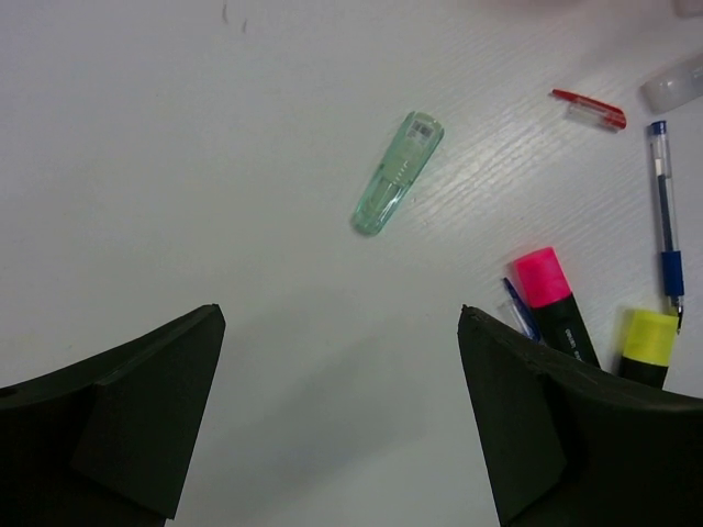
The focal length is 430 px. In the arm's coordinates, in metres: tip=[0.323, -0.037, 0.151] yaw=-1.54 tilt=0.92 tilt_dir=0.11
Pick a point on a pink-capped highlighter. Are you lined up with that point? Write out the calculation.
Pink-capped highlighter: at (546, 288)
Spot straight below the gripper: (367, 299)
Gap right in the image ~ 0.114 m
Gap up in the image ~ 0.007 m
Image right, in the arm's axes = (cos(yaw), sin(yaw)) = (cos(-1.54), sin(-1.54)) = (0.031, -1.000)
Image up, in the arm's axes = (-sin(yaw), cos(yaw)) = (1.000, 0.031)
Move = gap right * image right + gap up * image up = 0.114 * (0.031, -1.000) + 0.007 * (1.000, 0.031) = (0.011, -0.114) m
Target = tip + move = (0.323, -0.037) + (0.011, -0.114) = (0.334, -0.151) m
Distance to move = sqrt(0.011**2 + (-0.114)**2) = 0.115 m
Lined up (within 0.02 m)? 0.115 >= 0.02, so no
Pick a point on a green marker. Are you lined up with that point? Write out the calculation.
Green marker: at (398, 171)
Spot straight below the gripper: (367, 299)
Gap right in the image ~ 0.023 m
Gap up in the image ~ 0.082 m
Image right, in the arm's axes = (cos(yaw), sin(yaw)) = (cos(-1.54), sin(-1.54)) = (0.031, -1.000)
Image up, in the arm's axes = (-sin(yaw), cos(yaw)) = (1.000, 0.031)
Move = gap right * image right + gap up * image up = 0.023 * (0.031, -1.000) + 0.082 * (1.000, 0.031) = (0.083, -0.020) m
Target = tip + move = (0.323, -0.037) + (0.083, -0.020) = (0.406, -0.057) m
Distance to move = sqrt(0.083**2 + (-0.020)**2) = 0.085 m
Lined up (within 0.02 m)? 0.085 >= 0.02, so no
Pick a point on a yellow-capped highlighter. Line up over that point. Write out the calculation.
Yellow-capped highlighter: at (648, 342)
Spot straight below the gripper: (367, 299)
Gap right in the image ~ 0.178 m
Gap up in the image ~ -0.028 m
Image right, in the arm's axes = (cos(yaw), sin(yaw)) = (cos(-1.54), sin(-1.54)) = (0.031, -1.000)
Image up, in the arm's axes = (-sin(yaw), cos(yaw)) = (1.000, 0.031)
Move = gap right * image right + gap up * image up = 0.178 * (0.031, -1.000) + (-0.028) * (1.000, 0.031) = (-0.022, -0.179) m
Target = tip + move = (0.323, -0.037) + (-0.022, -0.179) = (0.301, -0.216) m
Distance to move = sqrt((-0.022)**2 + (-0.179)**2) = 0.180 m
Lined up already (within 0.02 m)? 0.180 >= 0.02, so no
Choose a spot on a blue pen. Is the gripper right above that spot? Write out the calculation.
Blue pen: at (665, 214)
Spot straight below the gripper: (367, 299)
Gap right in the image ~ 0.195 m
Gap up in the image ~ 0.054 m
Image right, in the arm's axes = (cos(yaw), sin(yaw)) = (cos(-1.54), sin(-1.54)) = (0.031, -1.000)
Image up, in the arm's axes = (-sin(yaw), cos(yaw)) = (1.000, 0.031)
Move = gap right * image right + gap up * image up = 0.195 * (0.031, -1.000) + 0.054 * (1.000, 0.031) = (0.060, -0.193) m
Target = tip + move = (0.323, -0.037) + (0.060, -0.193) = (0.383, -0.230) m
Distance to move = sqrt(0.060**2 + (-0.193)**2) = 0.202 m
Lined up (within 0.02 m)? 0.202 >= 0.02, so no
